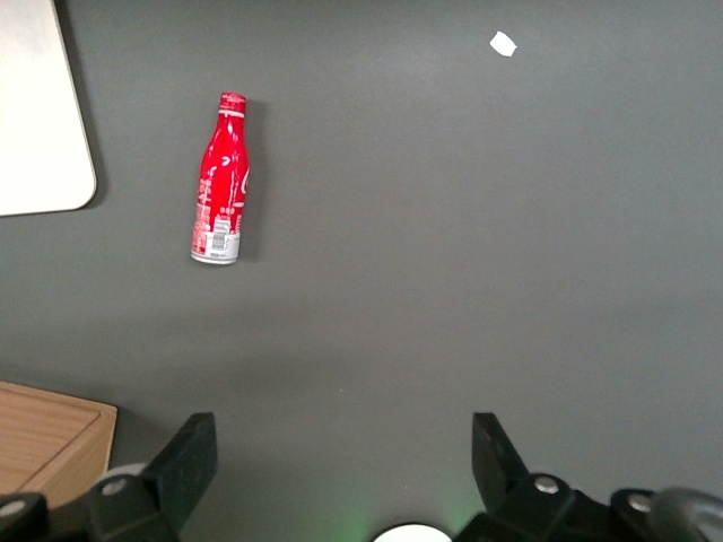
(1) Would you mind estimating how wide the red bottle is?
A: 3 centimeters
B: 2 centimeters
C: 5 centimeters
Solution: C: 5 centimeters
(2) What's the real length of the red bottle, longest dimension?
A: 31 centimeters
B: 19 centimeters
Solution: B: 19 centimeters
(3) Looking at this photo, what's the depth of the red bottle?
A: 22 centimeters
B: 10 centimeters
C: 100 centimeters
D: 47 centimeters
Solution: D: 47 centimeters
